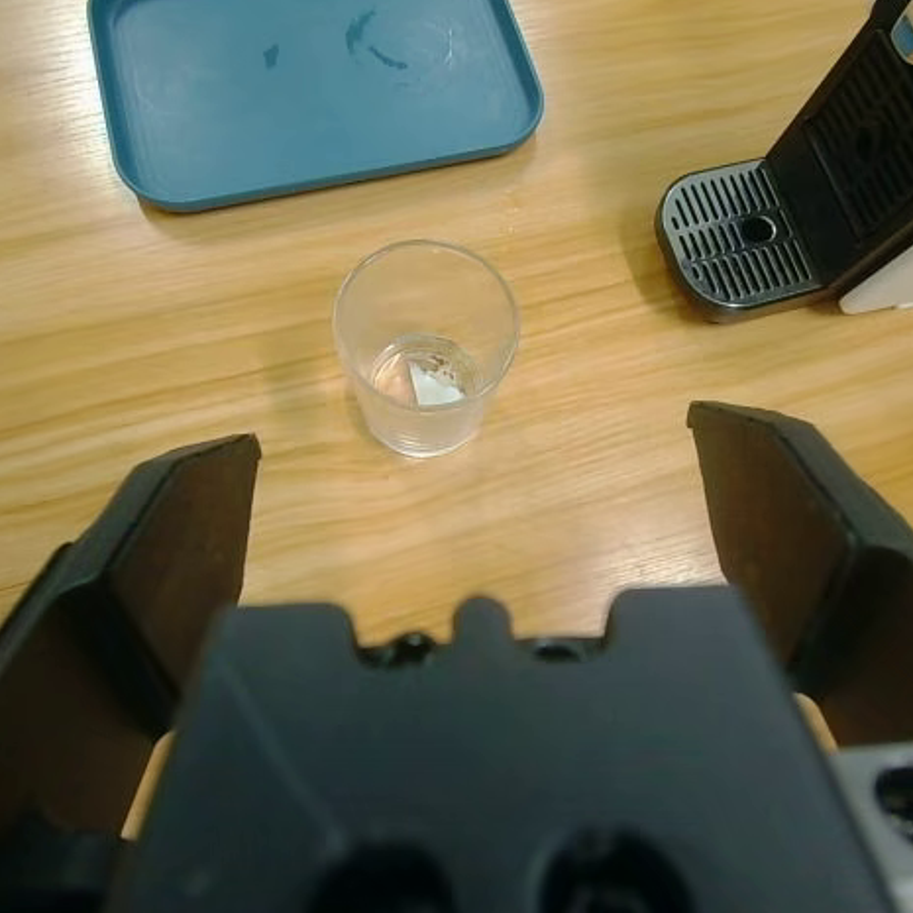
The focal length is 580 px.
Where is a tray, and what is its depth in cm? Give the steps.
Position in the image: (252, 83)
Endpoints: (102, 100), (516, 25)
Size in the image = √((516 − 102)² + (100 − 25)²) = 421 px
True size ≈ 24.2 cm
Depth = focal length × true size ÷ size in the image = 580 × 24.2 ÷ 421 = 33.3 cm
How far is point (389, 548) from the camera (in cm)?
28.6
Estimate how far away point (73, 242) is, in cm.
30.3
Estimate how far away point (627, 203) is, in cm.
34.3
